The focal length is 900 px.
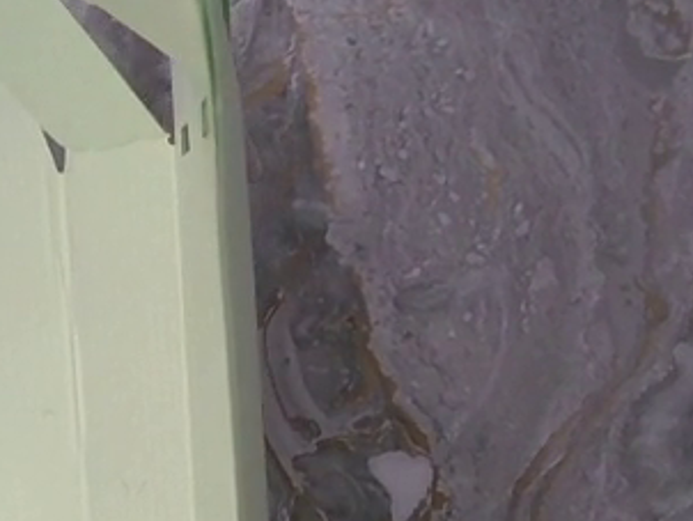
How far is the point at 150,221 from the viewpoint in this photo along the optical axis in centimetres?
24.0

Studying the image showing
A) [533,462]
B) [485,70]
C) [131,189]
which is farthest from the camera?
[485,70]

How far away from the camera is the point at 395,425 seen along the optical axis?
27.7 cm

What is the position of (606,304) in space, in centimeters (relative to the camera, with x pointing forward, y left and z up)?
(27.9, -7.8, -1.4)

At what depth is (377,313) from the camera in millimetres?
285

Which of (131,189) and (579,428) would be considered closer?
(131,189)

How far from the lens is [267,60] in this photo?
0.997 feet

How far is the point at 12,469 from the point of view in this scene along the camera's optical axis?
25.7 centimetres

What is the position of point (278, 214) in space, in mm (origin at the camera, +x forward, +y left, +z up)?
(294, 22, 14)

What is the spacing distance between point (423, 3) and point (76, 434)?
175 millimetres

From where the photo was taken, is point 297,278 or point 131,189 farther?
point 297,278

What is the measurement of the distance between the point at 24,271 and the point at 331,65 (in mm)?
120

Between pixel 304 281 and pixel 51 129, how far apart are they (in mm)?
90

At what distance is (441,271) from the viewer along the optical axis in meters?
0.285

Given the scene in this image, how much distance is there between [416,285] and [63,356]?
0.110 m

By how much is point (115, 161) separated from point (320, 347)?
0.087 m

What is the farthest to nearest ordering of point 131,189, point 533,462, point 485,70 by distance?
point 485,70, point 533,462, point 131,189

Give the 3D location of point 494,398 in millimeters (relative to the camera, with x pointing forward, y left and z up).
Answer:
(277, -45, -42)

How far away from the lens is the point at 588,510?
0.268 meters

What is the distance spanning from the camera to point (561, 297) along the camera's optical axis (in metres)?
0.281

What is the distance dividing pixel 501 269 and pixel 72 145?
0.134 metres

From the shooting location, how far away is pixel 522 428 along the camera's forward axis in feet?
0.899
